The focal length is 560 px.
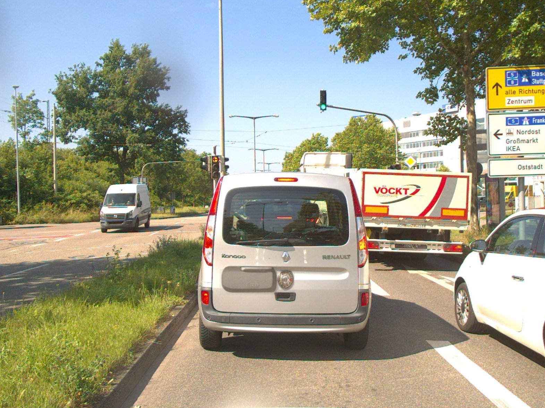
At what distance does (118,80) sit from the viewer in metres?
69.8

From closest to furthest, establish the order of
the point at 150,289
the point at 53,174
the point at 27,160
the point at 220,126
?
1. the point at 150,289
2. the point at 220,126
3. the point at 27,160
4. the point at 53,174

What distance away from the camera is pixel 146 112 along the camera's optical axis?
7004 cm

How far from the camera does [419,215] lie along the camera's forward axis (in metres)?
12.6

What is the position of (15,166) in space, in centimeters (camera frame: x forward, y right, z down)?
(4959, -2278, -318)

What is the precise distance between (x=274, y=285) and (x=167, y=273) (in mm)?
4658

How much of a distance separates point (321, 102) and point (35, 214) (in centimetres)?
3013

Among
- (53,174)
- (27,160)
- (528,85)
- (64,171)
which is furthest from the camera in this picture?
(64,171)

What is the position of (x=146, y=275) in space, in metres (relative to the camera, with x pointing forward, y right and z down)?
(9.09, -2.04, 1.11)

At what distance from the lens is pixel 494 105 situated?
15509 millimetres

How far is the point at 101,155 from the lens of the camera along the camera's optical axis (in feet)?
239

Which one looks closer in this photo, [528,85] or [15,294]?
[15,294]

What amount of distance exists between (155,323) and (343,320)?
2.08 metres

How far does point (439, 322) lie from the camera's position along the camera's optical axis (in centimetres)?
722

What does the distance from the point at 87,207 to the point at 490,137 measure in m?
40.0

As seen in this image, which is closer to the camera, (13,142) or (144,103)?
(13,142)

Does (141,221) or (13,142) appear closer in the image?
(141,221)

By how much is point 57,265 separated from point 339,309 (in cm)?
1142

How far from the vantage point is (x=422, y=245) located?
12689 millimetres

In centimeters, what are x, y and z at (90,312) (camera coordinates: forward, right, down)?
(650, -211, 120)

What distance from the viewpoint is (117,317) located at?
5807 millimetres

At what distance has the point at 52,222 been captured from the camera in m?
44.9

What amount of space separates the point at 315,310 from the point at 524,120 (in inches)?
489
